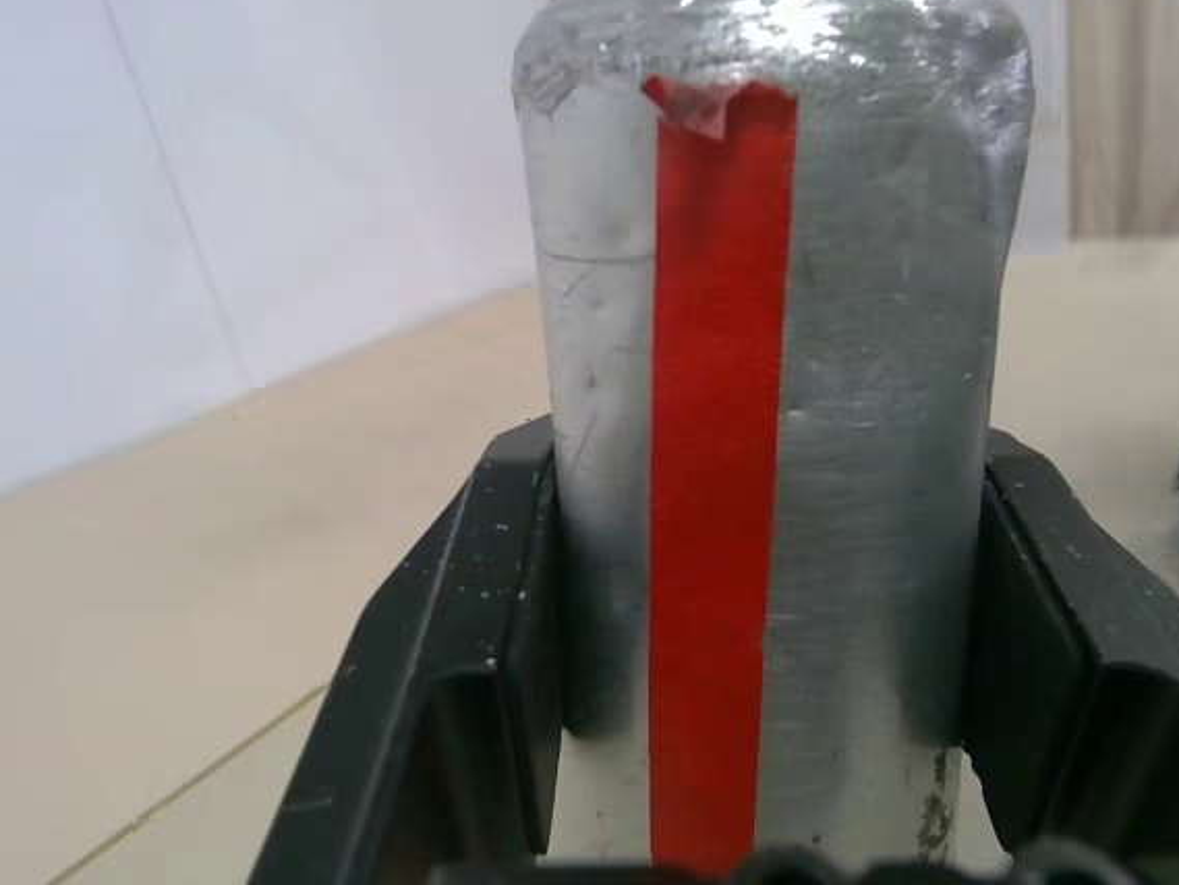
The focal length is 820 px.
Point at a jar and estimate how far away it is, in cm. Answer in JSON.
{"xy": [769, 407], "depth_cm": 6.0}
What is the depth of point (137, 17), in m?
0.548
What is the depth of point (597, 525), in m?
0.068
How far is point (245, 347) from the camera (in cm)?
62.4
